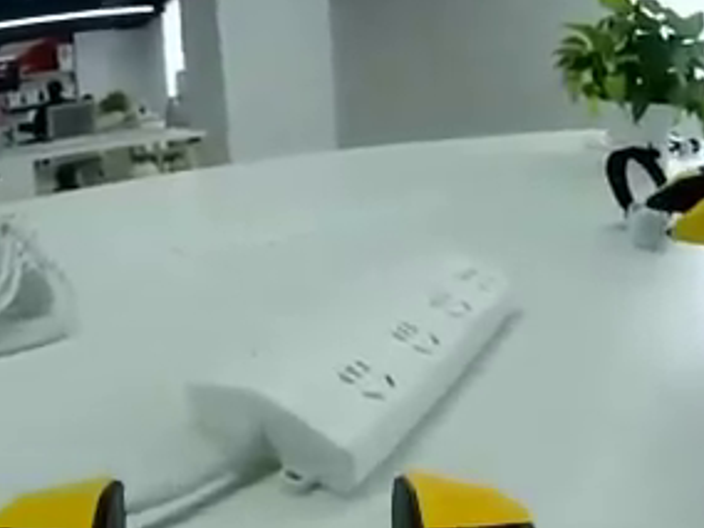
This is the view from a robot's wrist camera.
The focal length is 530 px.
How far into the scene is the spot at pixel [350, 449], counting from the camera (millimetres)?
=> ~186 mm
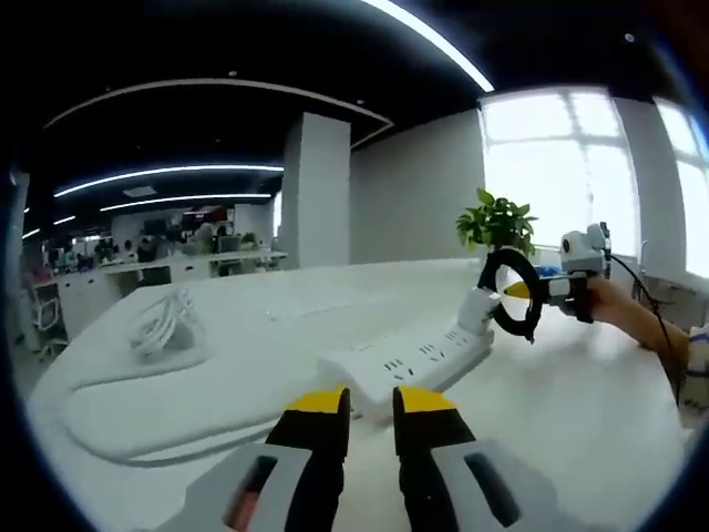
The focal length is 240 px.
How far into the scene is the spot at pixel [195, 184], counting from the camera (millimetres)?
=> ~3938 mm
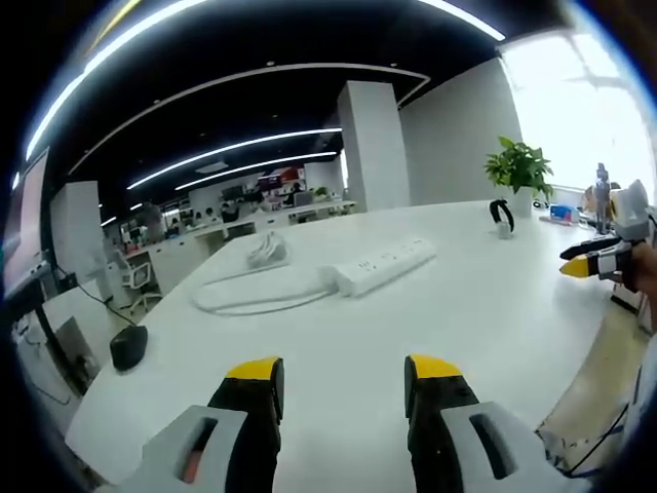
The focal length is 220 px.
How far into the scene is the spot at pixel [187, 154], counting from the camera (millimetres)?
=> ~3805 mm
